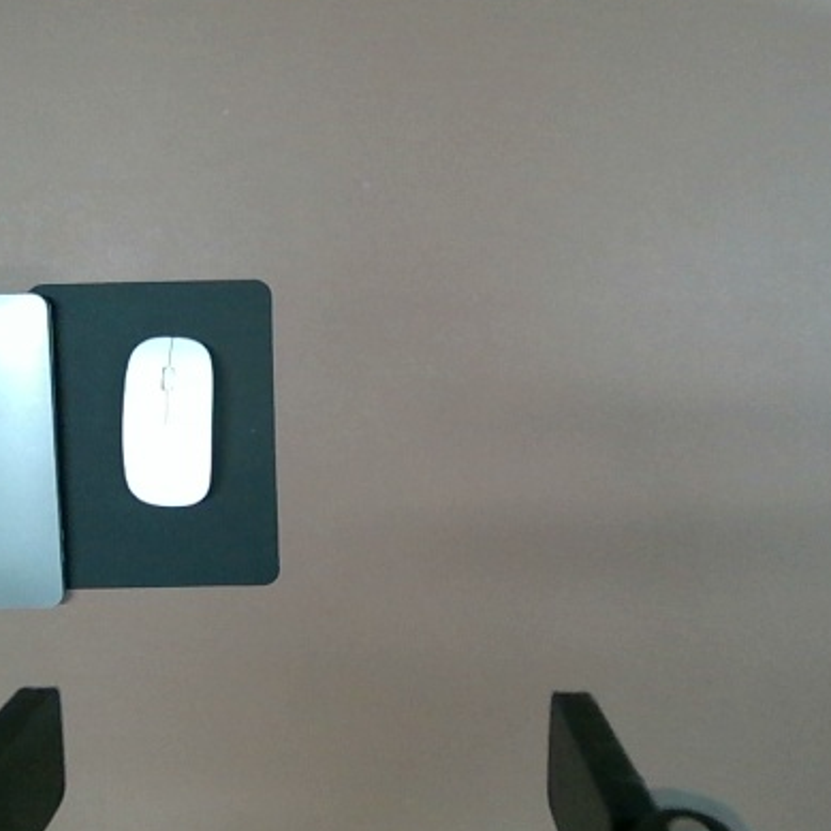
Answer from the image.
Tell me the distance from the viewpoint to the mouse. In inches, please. Roughly 21.4 inches.
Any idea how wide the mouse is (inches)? 2.3 inches or so.
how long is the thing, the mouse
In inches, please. Somewhere around 4.5 inches.
